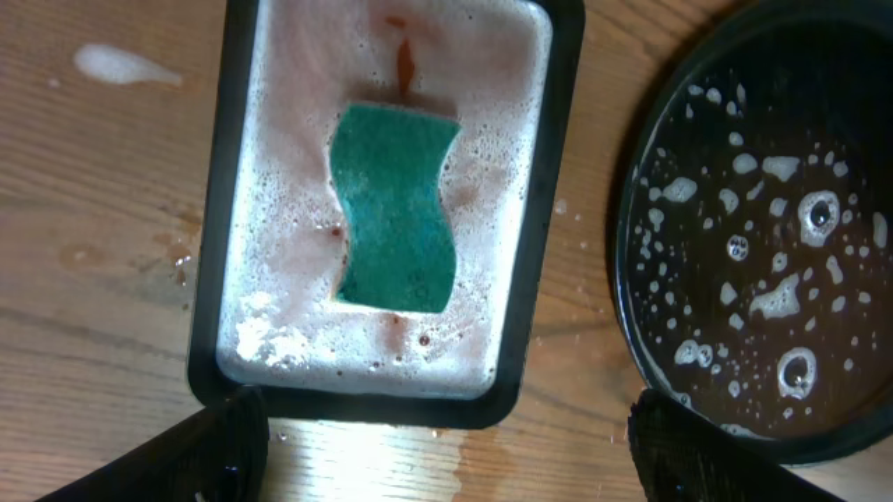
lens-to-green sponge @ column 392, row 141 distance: 0.253 meters
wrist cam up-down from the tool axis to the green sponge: up by 0.016 meters
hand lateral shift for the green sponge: left by 0.031 meters
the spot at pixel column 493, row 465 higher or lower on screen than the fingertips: lower
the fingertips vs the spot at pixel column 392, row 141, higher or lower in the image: lower
